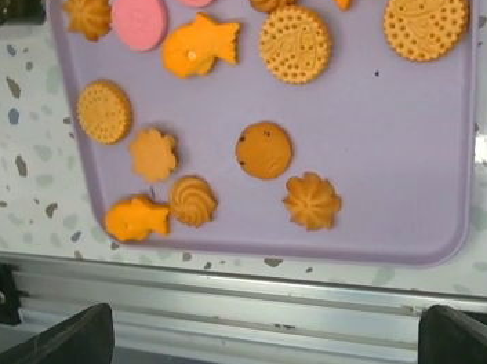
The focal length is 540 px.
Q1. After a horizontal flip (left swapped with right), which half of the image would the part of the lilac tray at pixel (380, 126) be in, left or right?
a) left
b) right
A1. a)

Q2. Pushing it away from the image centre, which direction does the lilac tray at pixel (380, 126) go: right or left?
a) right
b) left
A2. a)

